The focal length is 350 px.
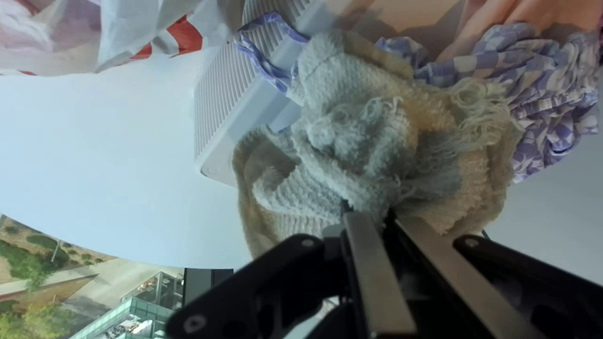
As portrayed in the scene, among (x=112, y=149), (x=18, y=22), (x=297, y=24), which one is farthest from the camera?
(x=112, y=149)

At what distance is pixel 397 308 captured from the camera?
0.078 meters

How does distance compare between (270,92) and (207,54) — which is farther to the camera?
(207,54)

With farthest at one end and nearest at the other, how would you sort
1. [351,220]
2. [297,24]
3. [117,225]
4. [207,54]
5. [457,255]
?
[117,225] → [207,54] → [297,24] → [351,220] → [457,255]

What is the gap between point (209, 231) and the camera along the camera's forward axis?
2.410 ft

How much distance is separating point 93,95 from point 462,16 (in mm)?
450

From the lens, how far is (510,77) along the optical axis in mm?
255

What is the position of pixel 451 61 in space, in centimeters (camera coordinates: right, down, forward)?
(10.7, -7.9, 24.8)

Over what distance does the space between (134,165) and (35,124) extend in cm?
14.1

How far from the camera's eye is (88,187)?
0.585 metres

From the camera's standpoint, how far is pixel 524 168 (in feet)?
1.096

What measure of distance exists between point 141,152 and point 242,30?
33.1 cm

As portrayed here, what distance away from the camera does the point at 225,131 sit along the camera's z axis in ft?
1.150

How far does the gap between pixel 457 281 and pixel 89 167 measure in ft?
1.979

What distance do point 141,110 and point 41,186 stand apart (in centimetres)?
24.3

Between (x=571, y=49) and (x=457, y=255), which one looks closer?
(x=457, y=255)

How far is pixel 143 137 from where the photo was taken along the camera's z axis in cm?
52.6

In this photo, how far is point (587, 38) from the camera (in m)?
0.265

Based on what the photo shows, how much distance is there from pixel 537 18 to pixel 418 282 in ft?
0.887

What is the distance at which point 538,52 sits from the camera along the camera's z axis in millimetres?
266

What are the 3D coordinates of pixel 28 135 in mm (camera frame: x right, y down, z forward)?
(-392, -51, 493)

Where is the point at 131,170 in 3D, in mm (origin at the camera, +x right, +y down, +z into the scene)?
(-284, -2, 572)

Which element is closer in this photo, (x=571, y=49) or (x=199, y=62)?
(x=571, y=49)
